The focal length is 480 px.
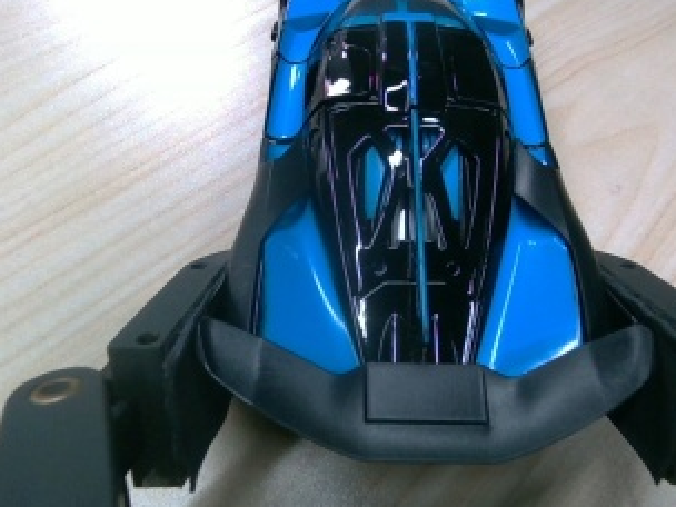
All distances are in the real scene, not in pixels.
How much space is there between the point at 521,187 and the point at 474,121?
14mm

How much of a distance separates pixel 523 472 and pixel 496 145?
0.205 feet

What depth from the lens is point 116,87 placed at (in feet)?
0.49

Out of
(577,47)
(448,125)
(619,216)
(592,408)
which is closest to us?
(592,408)

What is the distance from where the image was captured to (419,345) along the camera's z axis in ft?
0.22

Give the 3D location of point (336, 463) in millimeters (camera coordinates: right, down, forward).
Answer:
(0, 41, 94)

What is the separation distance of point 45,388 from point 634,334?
7.8 centimetres

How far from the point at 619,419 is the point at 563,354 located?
2.3cm

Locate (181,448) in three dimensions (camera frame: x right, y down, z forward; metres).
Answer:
(-0.022, 0.027, 0.067)

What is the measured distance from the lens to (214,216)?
124 millimetres

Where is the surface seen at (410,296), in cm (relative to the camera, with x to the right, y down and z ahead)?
(1.1, 0.6, 7.0)

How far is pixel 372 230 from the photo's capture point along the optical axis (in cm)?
7.5

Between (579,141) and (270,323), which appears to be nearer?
(270,323)

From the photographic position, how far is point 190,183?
130mm

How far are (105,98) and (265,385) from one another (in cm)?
12.0

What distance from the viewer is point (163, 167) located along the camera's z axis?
0.13 metres

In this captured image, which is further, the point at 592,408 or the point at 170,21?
the point at 170,21

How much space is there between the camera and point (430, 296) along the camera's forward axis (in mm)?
70

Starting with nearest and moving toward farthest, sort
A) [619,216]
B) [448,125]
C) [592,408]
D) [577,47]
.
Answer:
[592,408] < [448,125] < [619,216] < [577,47]

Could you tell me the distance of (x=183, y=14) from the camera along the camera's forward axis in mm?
166

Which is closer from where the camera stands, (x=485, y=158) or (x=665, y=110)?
(x=485, y=158)

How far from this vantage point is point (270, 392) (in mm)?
63
